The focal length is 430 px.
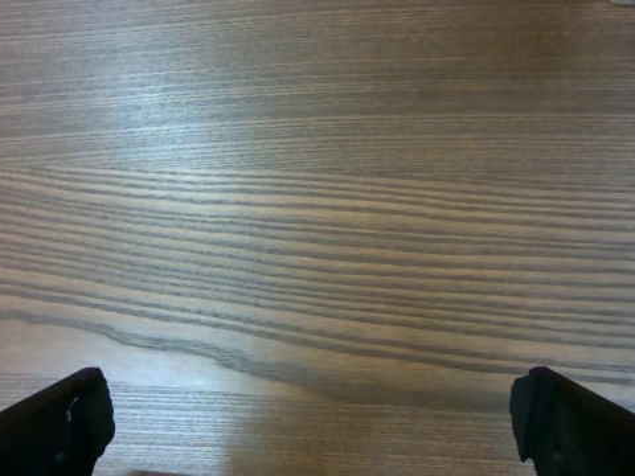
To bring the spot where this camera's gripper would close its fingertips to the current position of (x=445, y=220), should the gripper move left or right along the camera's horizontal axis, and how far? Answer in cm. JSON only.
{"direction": "right", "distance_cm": 8.1}

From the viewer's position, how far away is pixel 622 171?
25.4 centimetres

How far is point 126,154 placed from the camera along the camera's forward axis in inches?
11.49

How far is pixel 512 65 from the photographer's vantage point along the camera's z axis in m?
0.258

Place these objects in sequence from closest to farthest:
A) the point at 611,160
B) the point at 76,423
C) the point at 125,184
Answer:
the point at 76,423 → the point at 611,160 → the point at 125,184

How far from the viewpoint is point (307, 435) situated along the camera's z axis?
290 millimetres

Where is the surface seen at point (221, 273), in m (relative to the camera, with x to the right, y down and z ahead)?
(-0.064, 0.024, 0.289)

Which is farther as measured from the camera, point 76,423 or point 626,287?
point 626,287

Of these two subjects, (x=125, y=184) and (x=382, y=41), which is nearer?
(x=382, y=41)

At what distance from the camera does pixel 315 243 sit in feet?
0.919

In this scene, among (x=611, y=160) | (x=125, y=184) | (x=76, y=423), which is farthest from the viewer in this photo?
(x=125, y=184)

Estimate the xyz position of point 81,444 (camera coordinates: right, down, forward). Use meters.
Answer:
(-0.047, 0.042, 0.086)

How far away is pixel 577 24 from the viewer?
0.251 m

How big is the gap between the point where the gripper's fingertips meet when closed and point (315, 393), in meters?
0.204

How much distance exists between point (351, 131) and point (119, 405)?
25.0cm

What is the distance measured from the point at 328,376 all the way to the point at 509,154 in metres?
0.182

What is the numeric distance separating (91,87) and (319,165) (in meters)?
0.166

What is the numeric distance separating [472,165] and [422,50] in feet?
0.254

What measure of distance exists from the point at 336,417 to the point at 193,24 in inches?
10.87

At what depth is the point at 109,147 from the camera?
293 millimetres

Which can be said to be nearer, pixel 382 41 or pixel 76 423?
pixel 76 423

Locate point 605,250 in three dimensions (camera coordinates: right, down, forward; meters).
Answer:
(0.175, 0.008, 0.258)

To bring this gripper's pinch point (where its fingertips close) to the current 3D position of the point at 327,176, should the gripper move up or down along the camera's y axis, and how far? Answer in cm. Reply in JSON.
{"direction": "up", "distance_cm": 7.3}

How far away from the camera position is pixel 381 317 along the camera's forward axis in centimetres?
27.8

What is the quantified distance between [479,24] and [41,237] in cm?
32.4

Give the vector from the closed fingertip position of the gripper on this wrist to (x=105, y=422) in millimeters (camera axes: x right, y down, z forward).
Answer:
(-47, 8, 1)

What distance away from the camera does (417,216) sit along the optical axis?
27.1cm
